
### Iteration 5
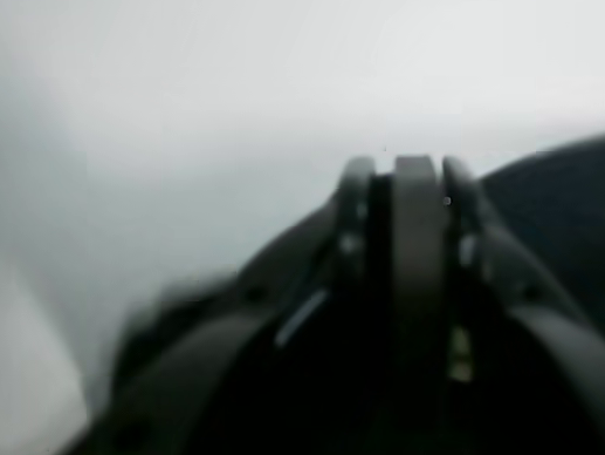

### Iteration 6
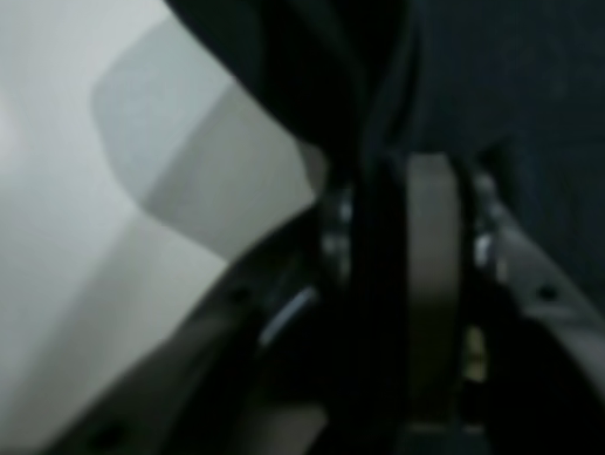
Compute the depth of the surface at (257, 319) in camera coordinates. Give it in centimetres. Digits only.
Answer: 8.3
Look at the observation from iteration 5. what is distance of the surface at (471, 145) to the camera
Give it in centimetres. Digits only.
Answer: 21.5
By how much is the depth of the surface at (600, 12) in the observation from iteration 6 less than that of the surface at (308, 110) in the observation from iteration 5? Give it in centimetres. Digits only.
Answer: 5.5
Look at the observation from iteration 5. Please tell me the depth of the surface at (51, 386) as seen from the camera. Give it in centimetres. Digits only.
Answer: 20.0
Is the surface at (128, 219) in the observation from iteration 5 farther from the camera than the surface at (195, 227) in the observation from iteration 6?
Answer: Yes
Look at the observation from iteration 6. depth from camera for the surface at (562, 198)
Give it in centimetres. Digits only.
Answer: 15.2
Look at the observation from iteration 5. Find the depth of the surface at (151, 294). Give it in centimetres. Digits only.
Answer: 20.5
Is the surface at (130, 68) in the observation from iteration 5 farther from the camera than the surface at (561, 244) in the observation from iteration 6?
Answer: Yes
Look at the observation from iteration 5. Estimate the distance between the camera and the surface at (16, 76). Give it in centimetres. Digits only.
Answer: 21.2
